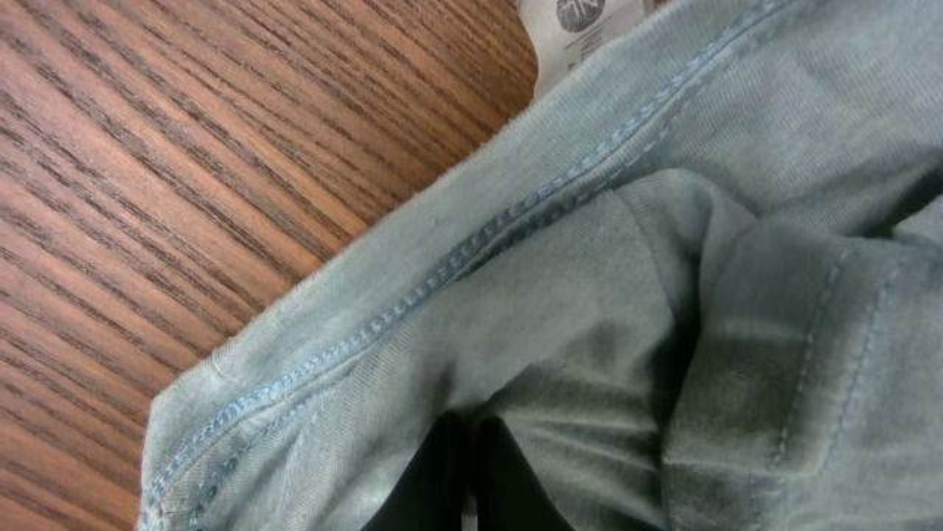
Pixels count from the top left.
What is the Euclidean distance from the gripper fingertips to the grey garment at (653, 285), in mm? Answer in JSON. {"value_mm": 46}
